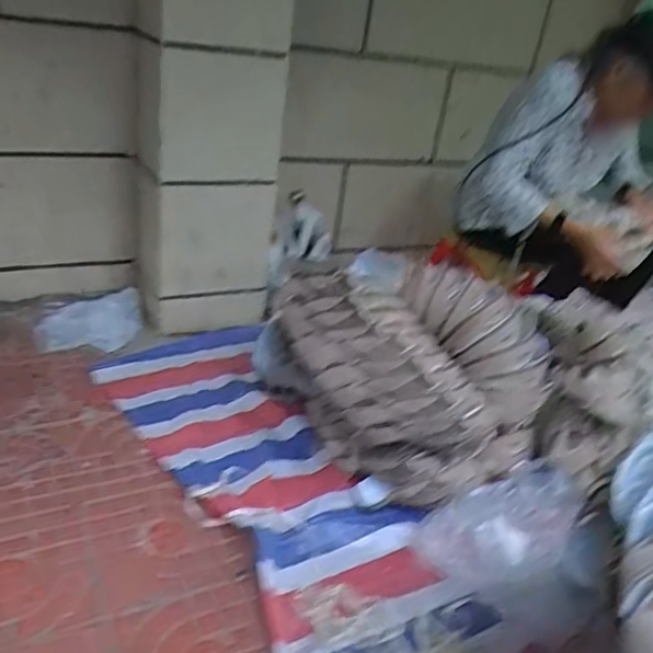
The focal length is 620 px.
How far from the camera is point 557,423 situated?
118.6cm

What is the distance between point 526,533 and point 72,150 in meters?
1.162

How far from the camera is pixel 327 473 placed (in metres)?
1.243

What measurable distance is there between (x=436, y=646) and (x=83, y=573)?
0.575m

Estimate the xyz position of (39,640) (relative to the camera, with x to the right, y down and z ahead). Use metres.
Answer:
(-0.414, 0.453, 0.889)

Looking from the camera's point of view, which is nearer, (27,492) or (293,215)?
(27,492)

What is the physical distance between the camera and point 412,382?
3.536 ft

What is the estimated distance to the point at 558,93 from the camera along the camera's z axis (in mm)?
1301

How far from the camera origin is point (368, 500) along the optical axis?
1178 millimetres

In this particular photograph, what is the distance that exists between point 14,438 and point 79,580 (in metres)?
0.372

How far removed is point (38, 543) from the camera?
40.71 inches

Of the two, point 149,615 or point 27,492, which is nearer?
point 149,615

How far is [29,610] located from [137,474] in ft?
1.020

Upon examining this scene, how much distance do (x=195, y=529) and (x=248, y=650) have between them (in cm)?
24.0

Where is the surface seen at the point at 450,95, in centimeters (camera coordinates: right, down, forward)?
(33.7, -62.4, 166.6)

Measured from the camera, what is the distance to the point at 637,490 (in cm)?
58.3

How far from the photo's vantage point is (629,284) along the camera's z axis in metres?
1.532

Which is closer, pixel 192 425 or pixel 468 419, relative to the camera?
pixel 468 419

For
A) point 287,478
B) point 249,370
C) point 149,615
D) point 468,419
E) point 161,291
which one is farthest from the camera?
point 161,291

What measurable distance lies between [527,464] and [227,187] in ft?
2.783

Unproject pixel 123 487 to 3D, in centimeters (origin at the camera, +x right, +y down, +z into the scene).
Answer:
(-38.5, 30.4, 116.7)

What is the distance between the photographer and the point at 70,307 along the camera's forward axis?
163.9 centimetres

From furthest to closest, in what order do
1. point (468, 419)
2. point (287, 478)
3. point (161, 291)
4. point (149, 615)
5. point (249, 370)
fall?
point (161, 291) > point (249, 370) > point (287, 478) > point (468, 419) > point (149, 615)
